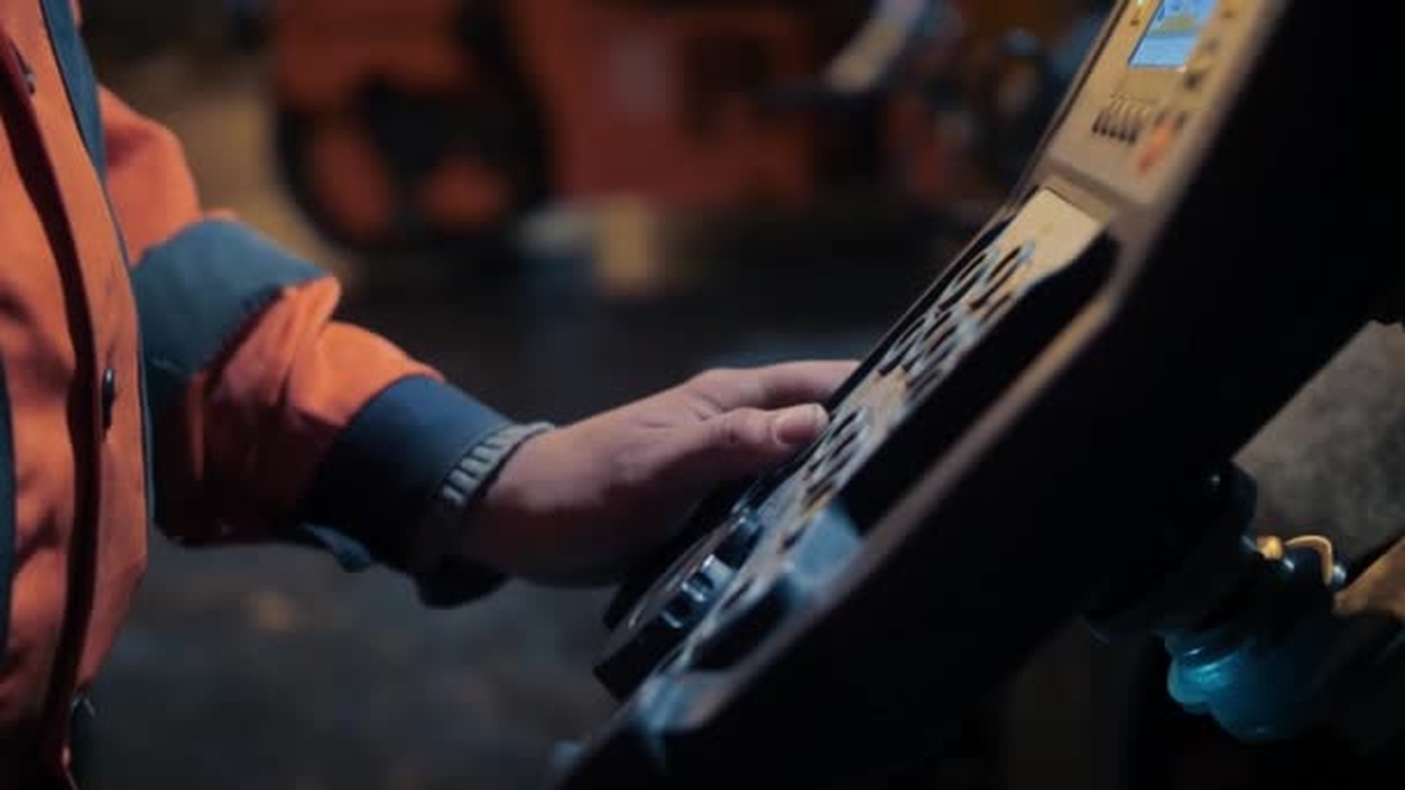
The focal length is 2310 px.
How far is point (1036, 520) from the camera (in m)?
0.669
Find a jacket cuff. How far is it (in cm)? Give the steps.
Position in the image: (398, 483)
Opposite edges: (380, 562), (428, 377)
Span in the image = sqrt((428 - 380)**2 + (562 - 377)**2) = 191 px
Real span ~ 8.5 cm
Distance = focal length * real span / span in the image = 2310 * 8.5 / 191 = 102.8 cm
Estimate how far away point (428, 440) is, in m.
1.017
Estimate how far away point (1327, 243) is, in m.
0.659
